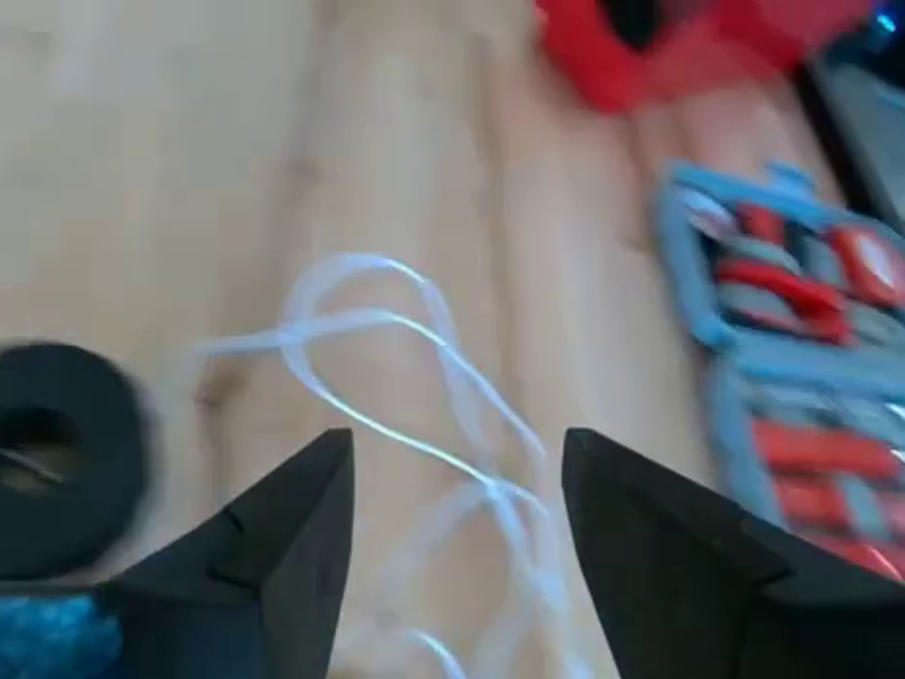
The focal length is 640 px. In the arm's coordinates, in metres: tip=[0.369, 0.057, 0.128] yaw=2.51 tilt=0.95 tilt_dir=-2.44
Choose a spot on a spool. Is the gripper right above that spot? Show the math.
Spool: pixel (20, 448)
Where the gripper would land: (314, 602)
Offset right in the image ≈ -0.098 m
Offset up in the image ≈ 0.035 m
Image right, in the arm's axes = (cos(yaw), sin(yaw)) = (cos(2.51), sin(2.51)) = (-0.807, 0.590)
Image up, in the arm's axes = (-sin(yaw), cos(yaw)) = (-0.590, -0.807)
Move = offset right × image right + offset up × image up = -0.098 × (-0.807, 0.590) + 0.035 × (-0.590, -0.807) = (0.058, -0.086) m
Goal = tip + move = (0.369, 0.057) + (0.058, -0.086) = (0.427, -0.029) m
Distance to move = √(0.058² + (-0.086)²) = 0.104 m
Lined up (within 0.02 m)? 0.104 ≥ 0.02, so no
